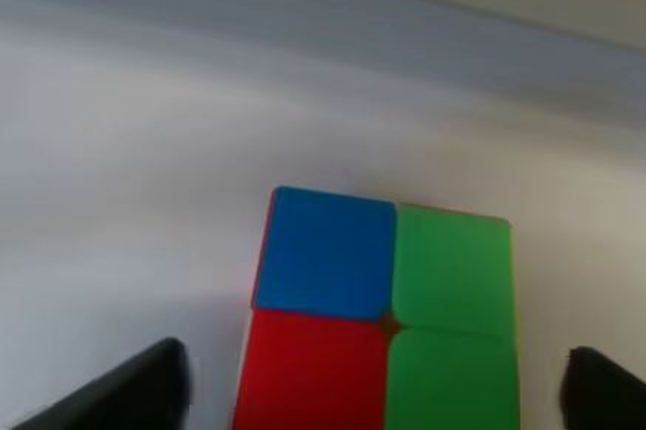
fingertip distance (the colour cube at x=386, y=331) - 1 cm
